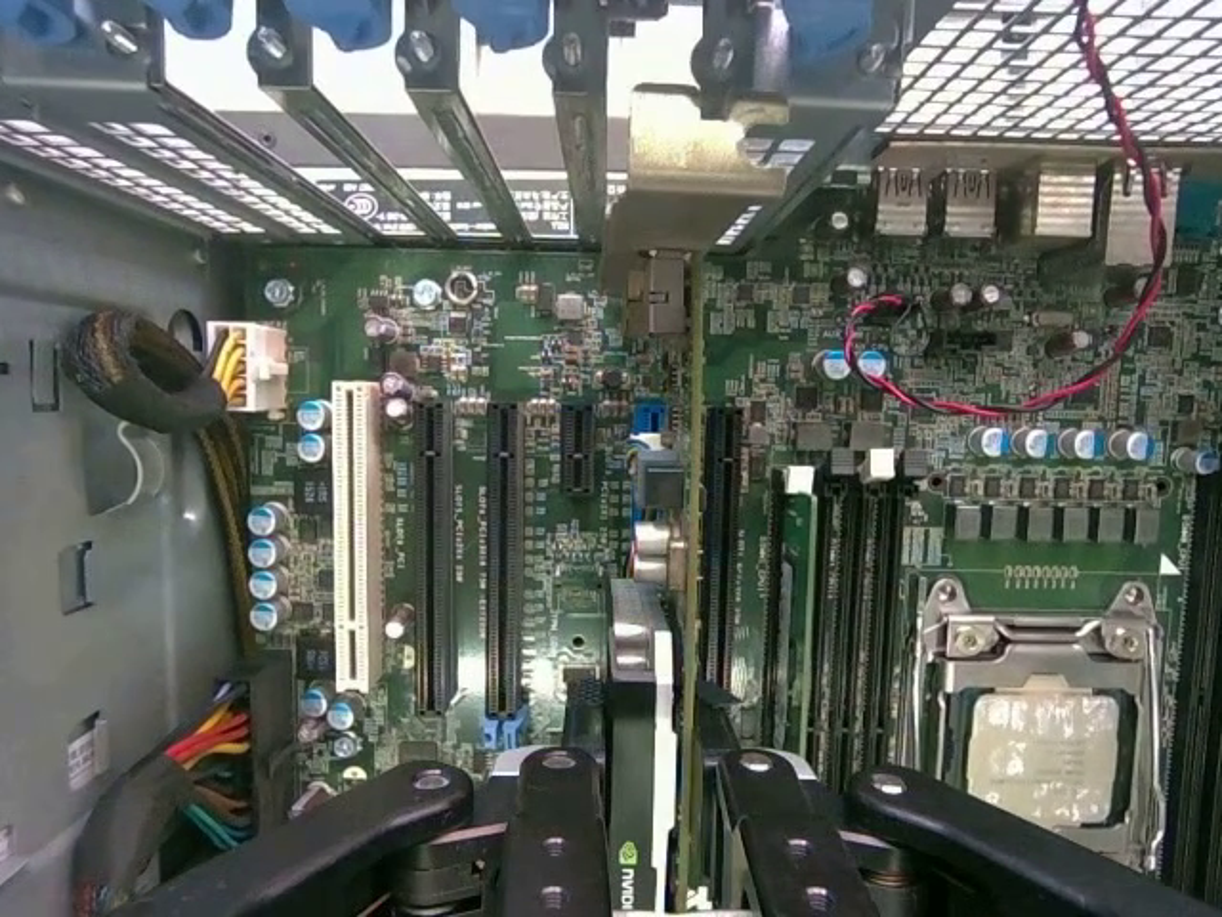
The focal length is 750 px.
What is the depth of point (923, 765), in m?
0.221
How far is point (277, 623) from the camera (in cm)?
21.5
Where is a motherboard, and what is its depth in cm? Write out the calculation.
Location: (944, 593)
Endpoints: (252, 533), (1188, 554)
Size in the image = sqrt((1188 - 252)^2 + (554 - 533)^2) = 936 px
Real size ≈ 27.0 cm
Depth = focal length * real size / size in the image = 750 * 27.0 / 936 = 21.6 cm
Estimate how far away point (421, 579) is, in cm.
21.6
